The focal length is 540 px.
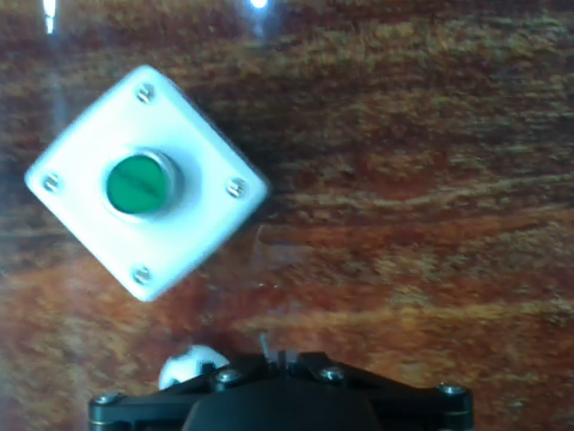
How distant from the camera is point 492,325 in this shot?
0.289 meters

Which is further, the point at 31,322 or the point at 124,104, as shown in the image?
the point at 31,322

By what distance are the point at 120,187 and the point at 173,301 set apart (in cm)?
10.5

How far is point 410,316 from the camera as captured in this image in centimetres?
29.0

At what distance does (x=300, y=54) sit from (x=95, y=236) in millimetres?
142

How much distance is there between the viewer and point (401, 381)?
0.293m

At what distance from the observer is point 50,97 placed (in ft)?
0.947

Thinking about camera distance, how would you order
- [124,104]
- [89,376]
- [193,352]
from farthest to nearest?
1. [89,376]
2. [193,352]
3. [124,104]

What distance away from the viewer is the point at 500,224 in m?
0.286

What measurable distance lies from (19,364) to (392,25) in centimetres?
27.0

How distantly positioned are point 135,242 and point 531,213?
202mm

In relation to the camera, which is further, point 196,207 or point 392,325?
point 392,325

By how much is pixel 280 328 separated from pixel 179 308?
5.6 cm

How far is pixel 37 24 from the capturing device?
11.29 inches

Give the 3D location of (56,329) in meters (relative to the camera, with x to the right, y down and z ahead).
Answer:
(-0.125, 0.062, 0.296)

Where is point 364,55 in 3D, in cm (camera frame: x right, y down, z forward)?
(4.1, -8.4, 28.3)

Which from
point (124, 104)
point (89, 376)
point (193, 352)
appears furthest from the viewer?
point (89, 376)

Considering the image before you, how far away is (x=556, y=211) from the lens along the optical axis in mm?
285

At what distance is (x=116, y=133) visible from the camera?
0.215 m

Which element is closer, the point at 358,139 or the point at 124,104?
the point at 124,104

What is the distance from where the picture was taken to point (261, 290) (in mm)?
292

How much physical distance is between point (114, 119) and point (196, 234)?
0.056m

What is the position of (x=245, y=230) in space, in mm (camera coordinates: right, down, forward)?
(-22, 8, 291)
